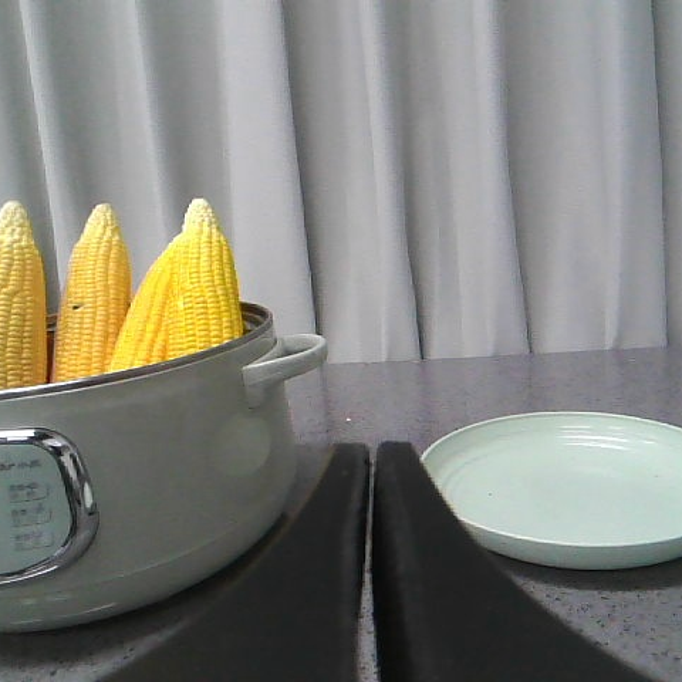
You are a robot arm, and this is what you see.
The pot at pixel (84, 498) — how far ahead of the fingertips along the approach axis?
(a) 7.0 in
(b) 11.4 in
a

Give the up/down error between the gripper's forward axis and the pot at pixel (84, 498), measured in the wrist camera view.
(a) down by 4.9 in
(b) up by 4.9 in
a

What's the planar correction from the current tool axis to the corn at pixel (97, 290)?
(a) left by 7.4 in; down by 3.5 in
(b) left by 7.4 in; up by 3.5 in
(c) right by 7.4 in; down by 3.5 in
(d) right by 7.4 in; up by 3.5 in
a

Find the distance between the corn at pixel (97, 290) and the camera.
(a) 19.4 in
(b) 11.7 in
a

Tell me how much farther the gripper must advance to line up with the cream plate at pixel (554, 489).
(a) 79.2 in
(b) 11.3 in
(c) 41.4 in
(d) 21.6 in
b

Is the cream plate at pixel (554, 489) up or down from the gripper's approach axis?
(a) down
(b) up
a

